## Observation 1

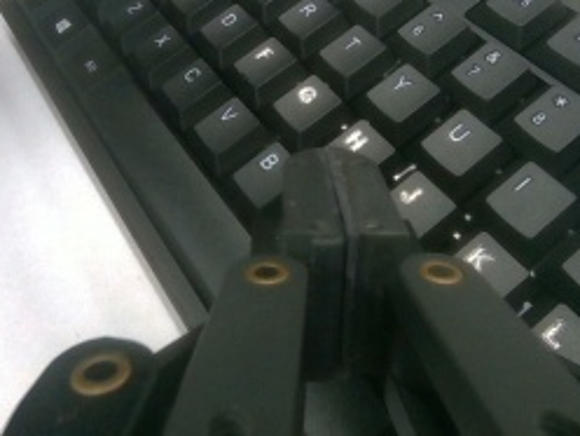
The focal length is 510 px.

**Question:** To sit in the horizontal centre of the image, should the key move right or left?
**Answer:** Left

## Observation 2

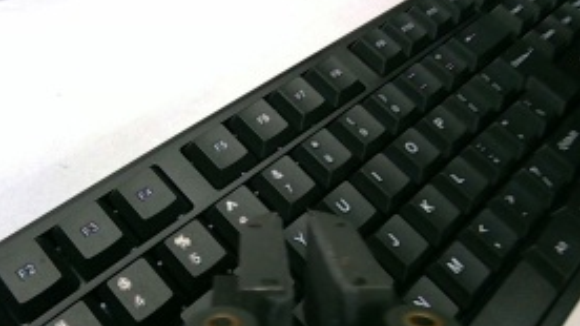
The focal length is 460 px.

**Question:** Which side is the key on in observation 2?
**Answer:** Left

